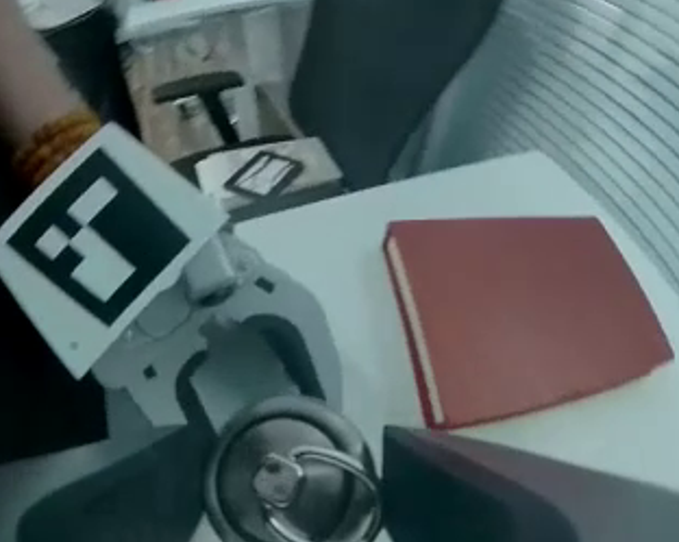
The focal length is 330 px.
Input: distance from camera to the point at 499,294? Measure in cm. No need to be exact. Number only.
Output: 26
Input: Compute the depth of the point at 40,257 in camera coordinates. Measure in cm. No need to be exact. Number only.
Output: 9
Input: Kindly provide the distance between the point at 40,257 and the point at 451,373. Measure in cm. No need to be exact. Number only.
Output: 24
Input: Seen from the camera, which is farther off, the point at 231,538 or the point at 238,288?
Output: point at 238,288
